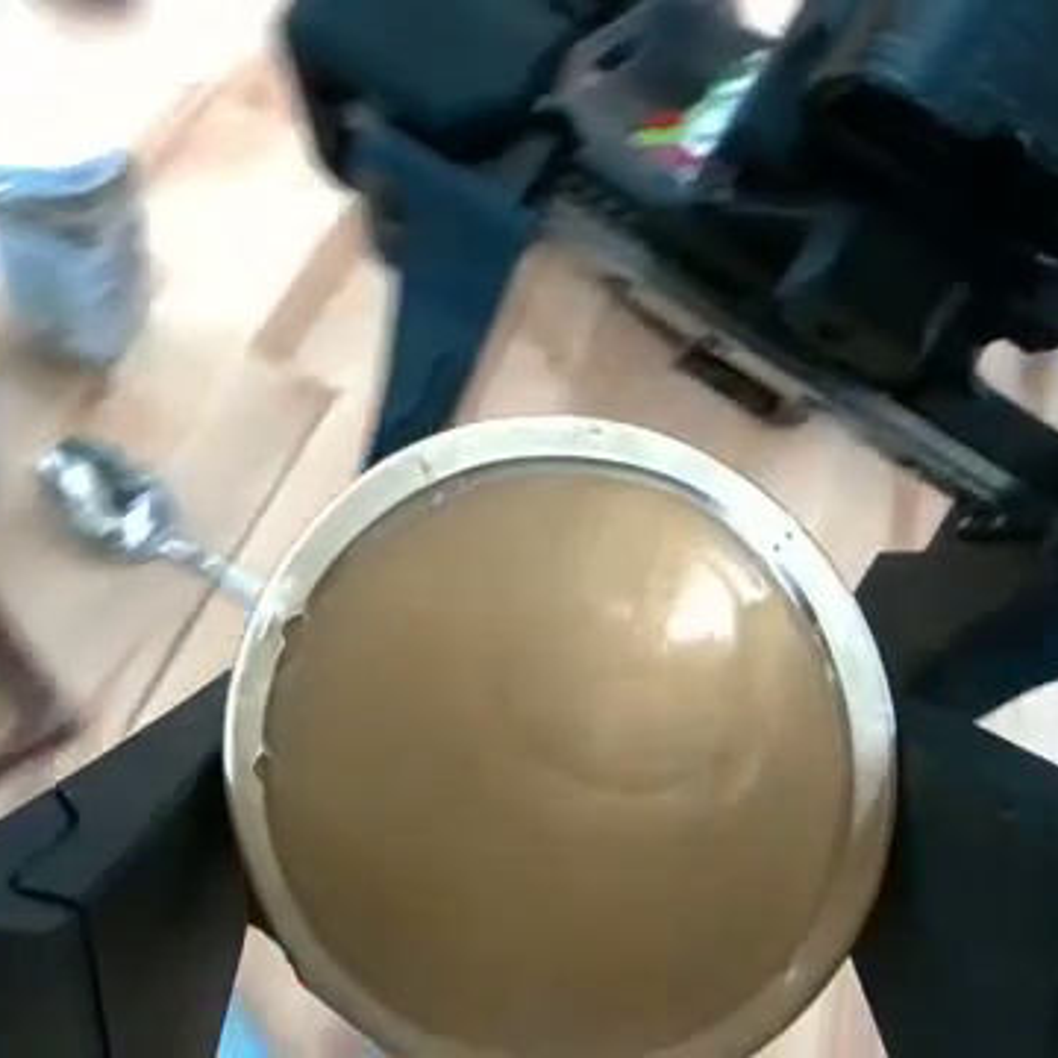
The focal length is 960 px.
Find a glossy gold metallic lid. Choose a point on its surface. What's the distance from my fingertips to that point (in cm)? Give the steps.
Where the fingertips would meet: pixel (528, 703), depth ≈ 11.0 cm
Glossy gold metallic lid: pixel (565, 730), depth ≈ 8.1 cm
Ahead = object depth - fingertip depth = 8.1 - 11.0 = -2.9 cm
Right of the fingertips ≈ 0.1 cm
Down from the fingertips ≈ -0.3 cm
Distance = √(ahead² + right² + down²) = √((-2.9)² + 0.1² + (-0.3)²) = 2.9 cm
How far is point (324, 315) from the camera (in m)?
0.43
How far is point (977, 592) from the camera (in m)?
0.15
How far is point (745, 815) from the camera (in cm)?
8.1
